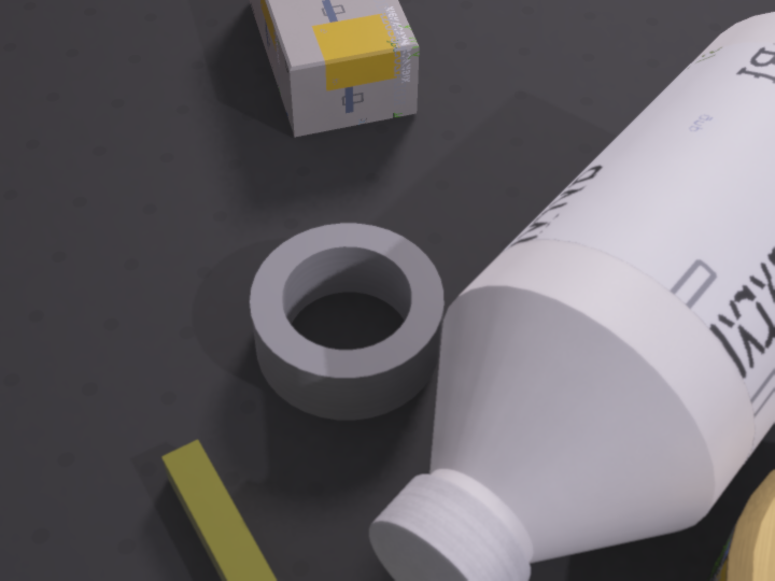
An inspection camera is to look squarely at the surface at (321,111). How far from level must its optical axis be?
Around 0°.

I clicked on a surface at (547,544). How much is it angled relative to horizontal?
Around 82°.

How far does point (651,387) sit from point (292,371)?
Around 4 in.

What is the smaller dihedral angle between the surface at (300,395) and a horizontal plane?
Around 90°.

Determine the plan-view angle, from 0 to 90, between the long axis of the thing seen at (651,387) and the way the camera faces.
Around 39°.

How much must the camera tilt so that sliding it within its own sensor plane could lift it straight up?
Around 53°.

